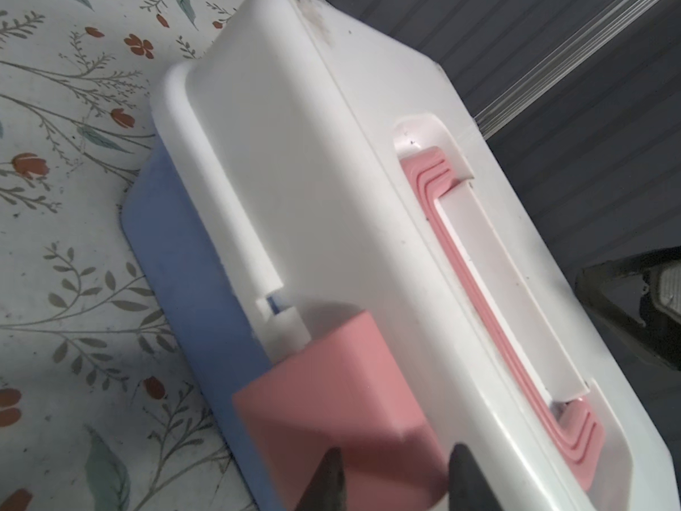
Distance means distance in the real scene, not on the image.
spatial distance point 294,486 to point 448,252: 3.0 inches
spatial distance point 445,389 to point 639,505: 3.8 inches
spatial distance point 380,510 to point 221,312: 3.6 inches
